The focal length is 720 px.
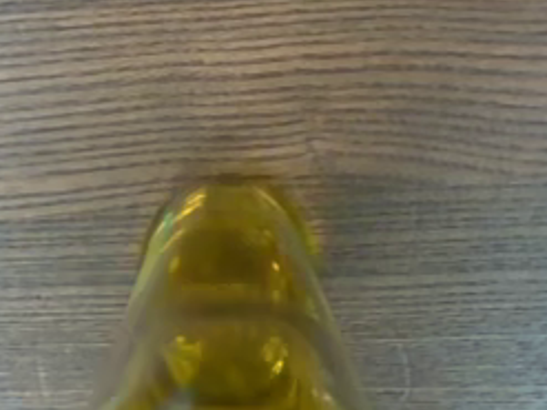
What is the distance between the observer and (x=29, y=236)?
188 millimetres

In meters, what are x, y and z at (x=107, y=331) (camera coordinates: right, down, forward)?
(-0.046, 0.035, 0.195)

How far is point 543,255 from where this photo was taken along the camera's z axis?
197 millimetres

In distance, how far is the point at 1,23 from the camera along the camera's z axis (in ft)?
0.576

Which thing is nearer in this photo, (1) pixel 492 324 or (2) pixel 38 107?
(2) pixel 38 107

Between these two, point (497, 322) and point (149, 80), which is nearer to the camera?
point (149, 80)

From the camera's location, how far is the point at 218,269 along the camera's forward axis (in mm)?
188

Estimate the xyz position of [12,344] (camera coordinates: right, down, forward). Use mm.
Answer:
(-73, 39, 194)

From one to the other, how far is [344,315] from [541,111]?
2.89 inches

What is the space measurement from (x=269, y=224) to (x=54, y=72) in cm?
6.7

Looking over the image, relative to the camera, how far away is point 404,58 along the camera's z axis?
0.183 m

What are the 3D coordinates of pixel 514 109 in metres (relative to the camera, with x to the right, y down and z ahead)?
(0.061, -0.024, 0.188)

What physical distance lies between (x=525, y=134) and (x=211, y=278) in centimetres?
8.9

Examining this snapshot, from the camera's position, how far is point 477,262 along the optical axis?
19.7 cm

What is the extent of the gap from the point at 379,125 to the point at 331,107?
0.044 feet

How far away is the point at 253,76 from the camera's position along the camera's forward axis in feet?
0.598

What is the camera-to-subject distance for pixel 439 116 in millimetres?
187

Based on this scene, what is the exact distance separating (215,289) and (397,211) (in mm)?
52

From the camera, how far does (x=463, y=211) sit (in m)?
0.193

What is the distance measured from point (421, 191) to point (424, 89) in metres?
0.026
